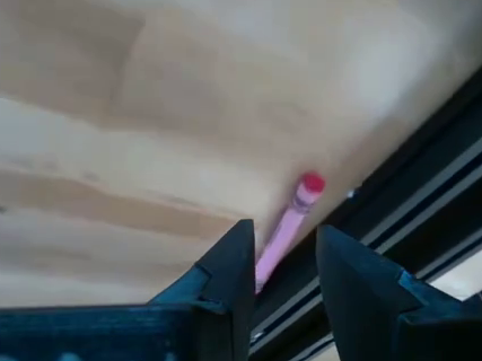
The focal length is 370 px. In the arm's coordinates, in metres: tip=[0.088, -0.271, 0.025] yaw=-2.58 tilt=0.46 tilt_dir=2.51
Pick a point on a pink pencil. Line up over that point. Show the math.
Pink pencil: at (290, 222)
Where the gripper would land: (273, 159)
Offset right in the picture ≈ 0.007 m
Offset up in the picture ≈ -0.032 m
Picture right, in the arm's axes = (cos(yaw), sin(yaw)) = (cos(-2.58), sin(-2.58)) = (-0.846, -0.533)
Picture up, in the arm's axes = (-sin(yaw), cos(yaw)) = (0.533, -0.846)
Move = offset right × picture right + offset up × picture up = 0.007 × (-0.846, -0.533) + (-0.032) × (0.533, -0.846) = (-0.023, 0.023) m
Goal = tip + move = (0.088, -0.271) + (-0.023, 0.023) = (0.065, -0.248) m
Distance to move = √((-0.023)² + 0.023²) = 0.033 m
Lined up before the move (within 0.02 m)? 0.033 ≥ 0.02, so no
